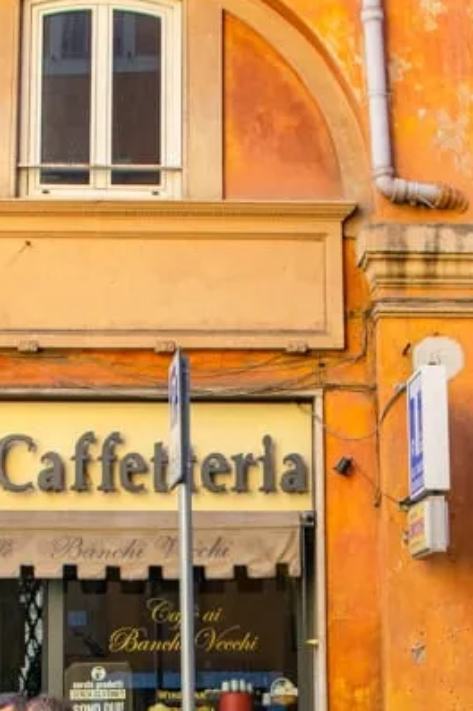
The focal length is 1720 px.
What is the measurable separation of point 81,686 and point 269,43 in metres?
4.37

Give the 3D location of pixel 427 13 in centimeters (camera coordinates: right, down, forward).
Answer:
(124, -222, 1135)

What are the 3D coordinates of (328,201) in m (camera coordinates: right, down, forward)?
(0.58, -0.98, 11.02)

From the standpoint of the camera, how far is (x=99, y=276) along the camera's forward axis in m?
10.9

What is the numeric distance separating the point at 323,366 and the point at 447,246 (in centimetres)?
107

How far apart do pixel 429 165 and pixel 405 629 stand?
296 cm

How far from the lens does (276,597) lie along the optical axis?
1095 cm

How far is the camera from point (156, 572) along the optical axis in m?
10.8

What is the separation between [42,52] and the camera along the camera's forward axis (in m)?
11.4

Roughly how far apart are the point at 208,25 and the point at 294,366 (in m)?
2.35

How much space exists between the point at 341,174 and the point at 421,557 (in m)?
2.58

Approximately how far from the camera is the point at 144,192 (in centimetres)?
1118

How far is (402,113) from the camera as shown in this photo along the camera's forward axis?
1116cm

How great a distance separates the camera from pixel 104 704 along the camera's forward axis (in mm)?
10702

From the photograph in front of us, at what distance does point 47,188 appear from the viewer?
11.1 meters

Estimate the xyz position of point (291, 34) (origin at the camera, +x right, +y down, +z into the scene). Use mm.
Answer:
(356, -2104, 11453)

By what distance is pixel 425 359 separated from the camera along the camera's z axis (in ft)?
35.2

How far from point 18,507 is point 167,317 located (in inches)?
59.6
